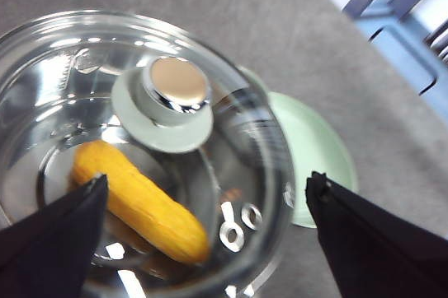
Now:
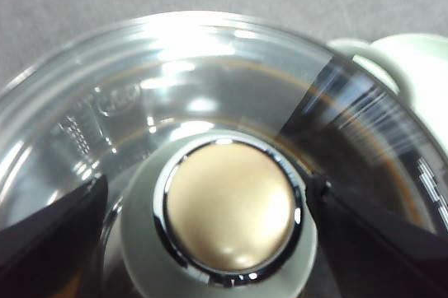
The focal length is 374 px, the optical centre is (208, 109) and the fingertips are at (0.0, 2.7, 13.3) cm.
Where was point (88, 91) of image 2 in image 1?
[81, 47]
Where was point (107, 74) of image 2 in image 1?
[99, 40]
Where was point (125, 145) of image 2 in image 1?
[77, 104]
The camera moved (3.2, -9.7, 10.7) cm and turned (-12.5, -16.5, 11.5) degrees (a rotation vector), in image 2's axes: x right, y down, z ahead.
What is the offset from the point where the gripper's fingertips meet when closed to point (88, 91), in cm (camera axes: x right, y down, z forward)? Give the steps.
In image 1: (81, 47)
Lens distortion: small
Corrected for the turn = (81, 47) rotated by (12.5, 16.5, -11.5) degrees = (172, -18)
Shift in y = -18 - 91 = -109 px
Pixels from centre = -18 - 109 = -127 px
Depth = (focal length * move down - pixels from centre * move ahead) / shift = (374 * (-9.7) - (-127) * 10.7) / (-109) = (-3627.8 - (-1358.9)) / (-109) = -2268.9 / (-109) = 20.8 cm
Right of the camera = (x - centre x) * depth / focal length = (88 - 208) * 20.8 / 374 = -6.7 cm
Down from the camera = (y - centre y) * depth / focal length = (91 - 109) * 20.8 / 374 = -1.0 cm
From the fingertips = (right, down, depth) - fingertips = (-6.7, -1.0, 20.8) - (0.0, 2.7, 13.3) = (-6.7, -3.7, 7.5) cm
If I closed now, would that point be between the fingertips? no
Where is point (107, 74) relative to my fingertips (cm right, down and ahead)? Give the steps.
In image 1: (99, 40)
Lens distortion: small
Corrected for the turn = (99, 40) rotated by (12.5, 16.5, -11.5) degrees = (186, -31)
Shift in y = -31 - 74 = -105 px
Pixels from centre = -31 - 109 = -140 px
Depth = (focal length * move down - pixels from centre * move ahead) / shift = (374 * (-9.7) - (-140) * 10.7) / (-105) = (-3627.8 - (-1498)) / (-105) = -2129.8 / (-105) = 20.3 cm
Right of the camera = (x - centre x) * depth / focal length = (107 - 208) * 20.3 / 374 = -5.5 cm
Down from the camera = (y - centre y) * depth / focal length = (74 - 109) * 20.3 / 374 = -1.9 cm
From the fingertips = (right, down, depth) - fingertips = (-5.5, -1.9, 20.3) - (0.0, 2.7, 13.3) = (-5.5, -4.6, 7.0) cm
If I closed now, would that point be between the fingertips? no
